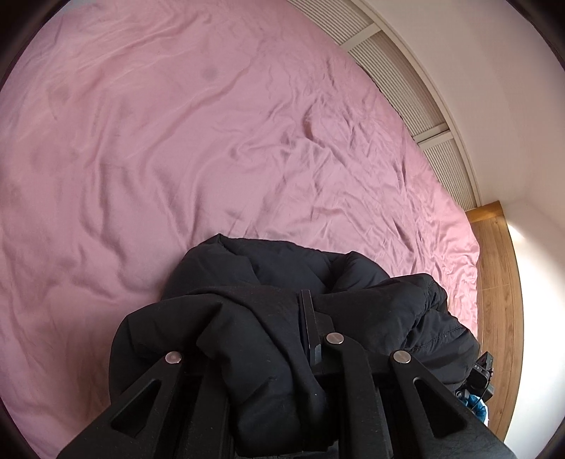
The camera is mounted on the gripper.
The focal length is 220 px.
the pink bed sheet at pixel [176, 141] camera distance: 18.8 centimetres.
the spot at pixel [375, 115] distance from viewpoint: 63.6 centimetres.
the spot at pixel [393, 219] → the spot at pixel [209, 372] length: 54.2 centimetres.
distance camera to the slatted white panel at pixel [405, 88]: 83.6 centimetres.
